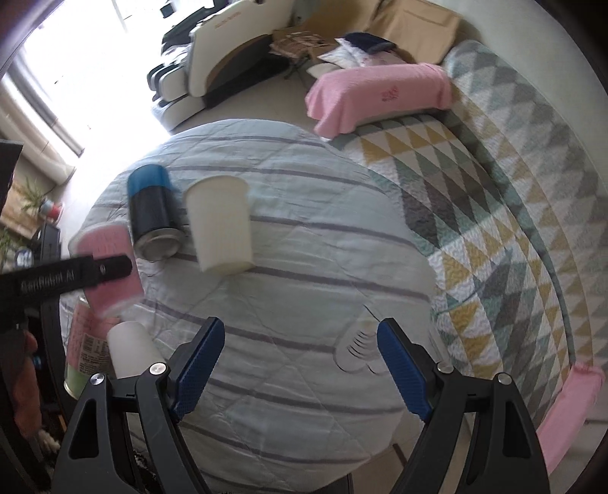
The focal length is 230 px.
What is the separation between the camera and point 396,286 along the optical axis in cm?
23.4

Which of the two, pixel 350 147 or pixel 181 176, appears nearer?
pixel 181 176

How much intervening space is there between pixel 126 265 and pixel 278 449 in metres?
0.23

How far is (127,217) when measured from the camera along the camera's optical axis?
0.926ft

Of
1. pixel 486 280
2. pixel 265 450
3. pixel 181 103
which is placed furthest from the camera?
pixel 181 103

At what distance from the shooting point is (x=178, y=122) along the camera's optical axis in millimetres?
1313

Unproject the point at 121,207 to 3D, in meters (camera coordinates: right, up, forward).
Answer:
(-0.285, 0.085, 0.289)

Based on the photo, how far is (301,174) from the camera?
0.28m

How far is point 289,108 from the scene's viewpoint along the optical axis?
4.365 ft

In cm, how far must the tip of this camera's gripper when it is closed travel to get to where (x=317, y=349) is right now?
10.4

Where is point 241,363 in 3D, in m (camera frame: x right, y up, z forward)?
(-0.060, -0.105, 0.218)

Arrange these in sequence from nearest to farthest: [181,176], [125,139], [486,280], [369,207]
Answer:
[369,207]
[181,176]
[486,280]
[125,139]

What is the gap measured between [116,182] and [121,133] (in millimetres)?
2033

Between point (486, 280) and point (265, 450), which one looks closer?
point (265, 450)

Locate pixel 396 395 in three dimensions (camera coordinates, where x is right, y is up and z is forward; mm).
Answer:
(99, -139, 199)

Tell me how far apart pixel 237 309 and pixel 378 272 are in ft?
0.50

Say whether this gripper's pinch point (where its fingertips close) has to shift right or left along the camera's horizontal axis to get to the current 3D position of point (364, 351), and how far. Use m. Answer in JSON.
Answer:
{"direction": "right", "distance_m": 0.063}

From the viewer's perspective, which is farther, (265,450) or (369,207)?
(369,207)

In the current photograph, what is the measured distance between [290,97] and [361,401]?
175.6cm

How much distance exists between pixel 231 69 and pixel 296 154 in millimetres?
1546

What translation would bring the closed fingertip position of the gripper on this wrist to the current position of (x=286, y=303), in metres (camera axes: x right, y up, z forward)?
(-0.015, -0.007, 0.106)

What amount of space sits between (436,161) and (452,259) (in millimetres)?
378

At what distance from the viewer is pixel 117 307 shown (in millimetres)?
155

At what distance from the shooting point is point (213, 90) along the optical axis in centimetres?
125.7

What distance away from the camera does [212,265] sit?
20.2cm

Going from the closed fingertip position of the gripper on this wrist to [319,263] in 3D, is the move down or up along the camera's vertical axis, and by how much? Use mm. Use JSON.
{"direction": "up", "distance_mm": 34}

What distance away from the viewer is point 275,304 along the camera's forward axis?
0.772ft
